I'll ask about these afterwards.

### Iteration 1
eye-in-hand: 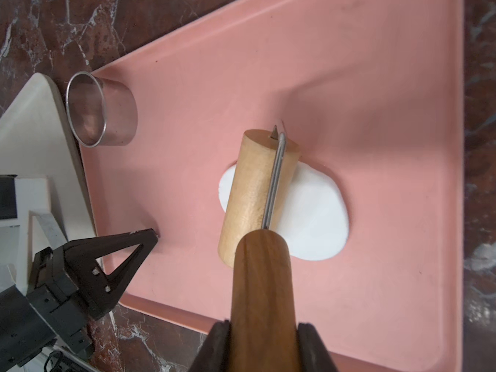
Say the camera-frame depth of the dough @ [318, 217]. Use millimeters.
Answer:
180
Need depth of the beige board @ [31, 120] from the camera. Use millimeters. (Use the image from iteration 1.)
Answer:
412
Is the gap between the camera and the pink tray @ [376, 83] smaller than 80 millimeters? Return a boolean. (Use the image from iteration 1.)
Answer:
false

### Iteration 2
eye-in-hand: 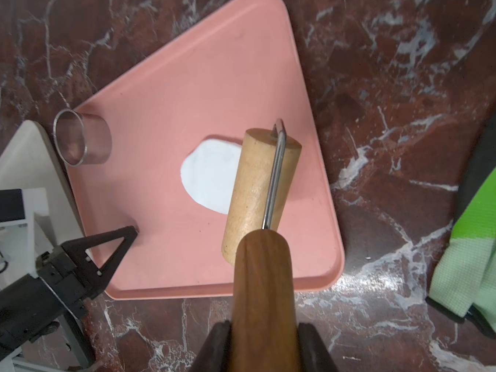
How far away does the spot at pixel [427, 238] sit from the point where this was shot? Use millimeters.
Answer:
199
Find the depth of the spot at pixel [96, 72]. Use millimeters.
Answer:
361
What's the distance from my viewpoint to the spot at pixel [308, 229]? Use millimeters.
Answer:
243
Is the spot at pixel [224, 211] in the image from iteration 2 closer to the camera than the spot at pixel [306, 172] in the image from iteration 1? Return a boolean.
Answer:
false
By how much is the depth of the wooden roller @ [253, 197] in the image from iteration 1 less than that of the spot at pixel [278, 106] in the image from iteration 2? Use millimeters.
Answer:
79
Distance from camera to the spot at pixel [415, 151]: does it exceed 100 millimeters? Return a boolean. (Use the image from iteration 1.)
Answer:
true
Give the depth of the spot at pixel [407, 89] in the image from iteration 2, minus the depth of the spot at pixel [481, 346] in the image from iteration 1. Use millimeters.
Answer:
46
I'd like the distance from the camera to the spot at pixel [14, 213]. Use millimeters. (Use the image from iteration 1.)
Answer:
209
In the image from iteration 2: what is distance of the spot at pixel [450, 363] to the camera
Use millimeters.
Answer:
202
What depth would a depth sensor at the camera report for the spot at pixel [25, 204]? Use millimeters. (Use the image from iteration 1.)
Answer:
213
